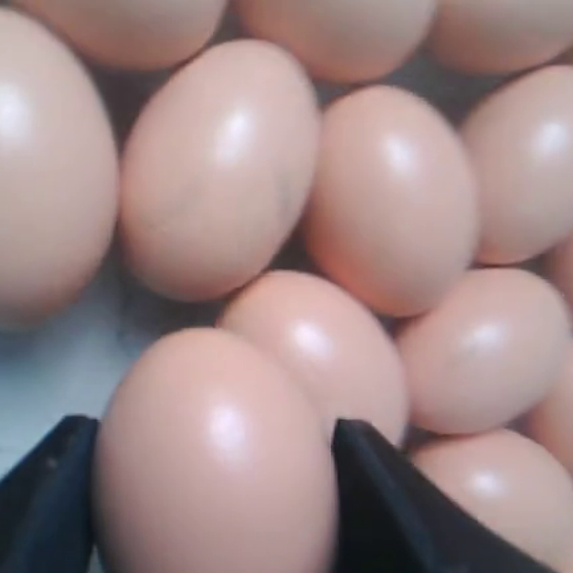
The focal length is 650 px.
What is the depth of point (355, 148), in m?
0.15
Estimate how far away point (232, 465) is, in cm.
9.5
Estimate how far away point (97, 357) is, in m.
0.17
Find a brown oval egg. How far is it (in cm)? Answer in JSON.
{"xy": [216, 496], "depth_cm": 9.4}
